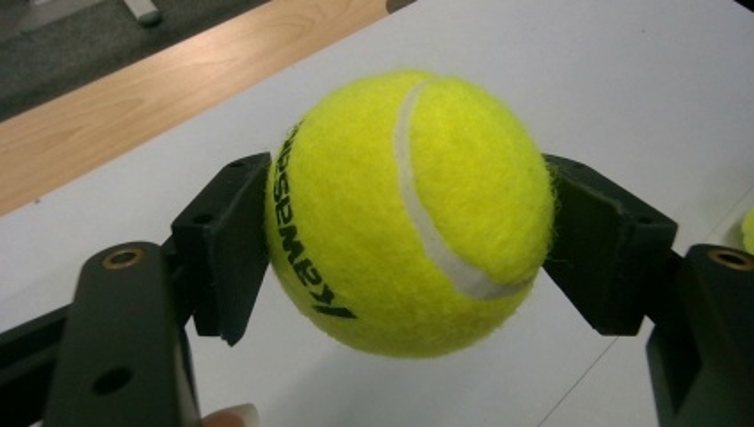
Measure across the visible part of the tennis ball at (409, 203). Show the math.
Actual size ~ 5.0 cm
Edges: (409, 72), (409, 356)
Size in the image = 356 - 72 = 284 px
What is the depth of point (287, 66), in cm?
34.2
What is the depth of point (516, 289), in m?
0.066
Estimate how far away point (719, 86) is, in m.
0.333
